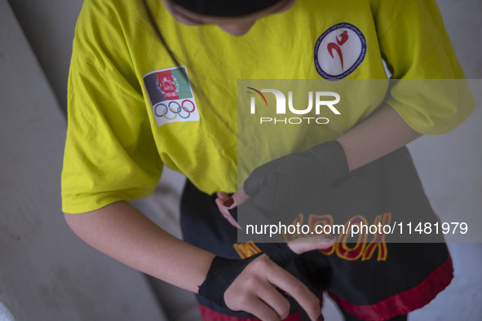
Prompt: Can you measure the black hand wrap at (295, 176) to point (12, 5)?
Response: It's about 27.2 inches.

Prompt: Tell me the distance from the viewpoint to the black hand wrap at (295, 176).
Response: About 30.6 inches.

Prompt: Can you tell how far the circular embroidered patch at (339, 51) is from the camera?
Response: Maybe 30.1 inches.

